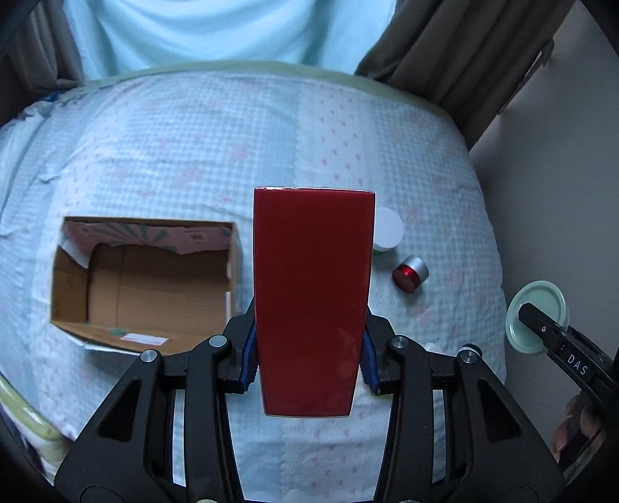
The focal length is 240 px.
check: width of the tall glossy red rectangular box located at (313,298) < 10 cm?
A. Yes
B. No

A

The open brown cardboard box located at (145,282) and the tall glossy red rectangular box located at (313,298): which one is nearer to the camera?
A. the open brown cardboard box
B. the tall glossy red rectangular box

B

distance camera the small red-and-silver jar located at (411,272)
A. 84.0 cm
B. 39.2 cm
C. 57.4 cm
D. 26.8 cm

B

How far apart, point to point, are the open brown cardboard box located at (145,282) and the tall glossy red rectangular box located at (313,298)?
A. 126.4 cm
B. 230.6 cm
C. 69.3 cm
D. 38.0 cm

D

